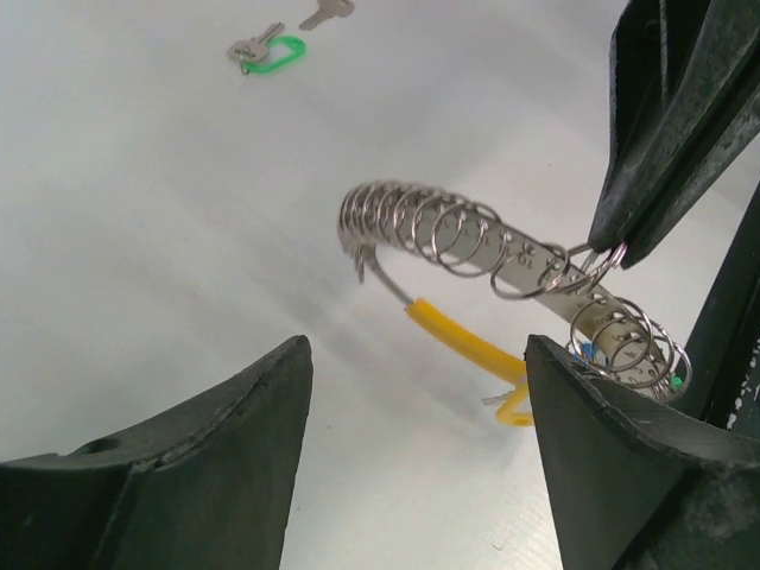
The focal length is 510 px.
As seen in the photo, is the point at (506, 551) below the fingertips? yes
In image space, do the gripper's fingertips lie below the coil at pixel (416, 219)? yes
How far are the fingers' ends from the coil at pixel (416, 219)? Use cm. 4.0 cm
